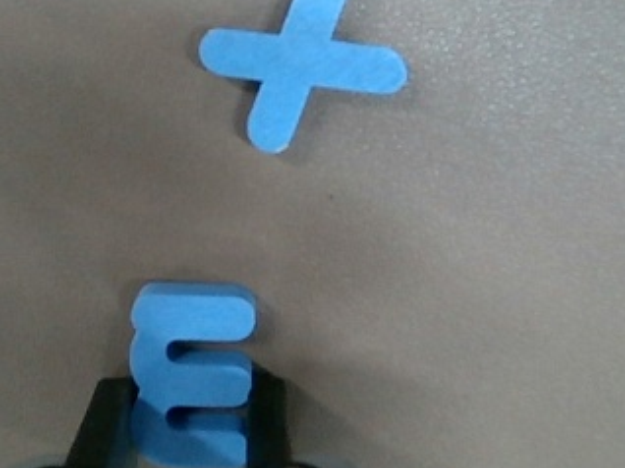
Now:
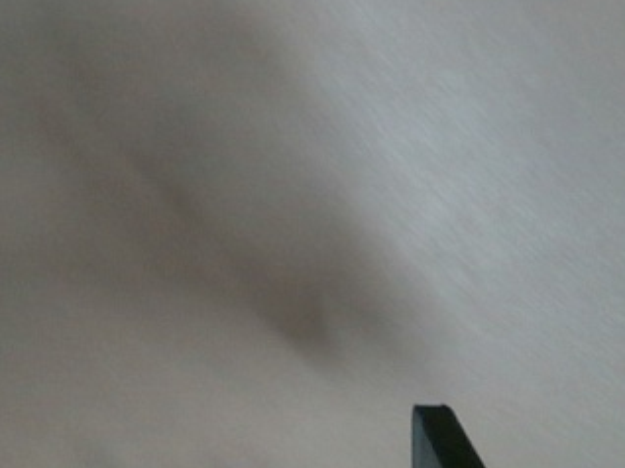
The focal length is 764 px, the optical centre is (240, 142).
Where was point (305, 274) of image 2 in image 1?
out of view
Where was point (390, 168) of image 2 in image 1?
out of view
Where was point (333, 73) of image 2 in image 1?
out of view
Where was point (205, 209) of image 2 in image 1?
out of view
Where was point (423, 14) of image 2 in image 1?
out of view
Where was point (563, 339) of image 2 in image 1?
out of view
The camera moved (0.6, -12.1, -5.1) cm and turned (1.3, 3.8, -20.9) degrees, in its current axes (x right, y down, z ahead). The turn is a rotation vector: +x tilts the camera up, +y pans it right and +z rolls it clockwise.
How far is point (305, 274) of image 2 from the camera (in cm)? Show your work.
Match in image 1: out of view, so can't triangulate
Depth by eye ~ 18.7 cm
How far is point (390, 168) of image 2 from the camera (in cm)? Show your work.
Match in image 1: out of view, so can't triangulate
Depth by eye ~ 18.4 cm
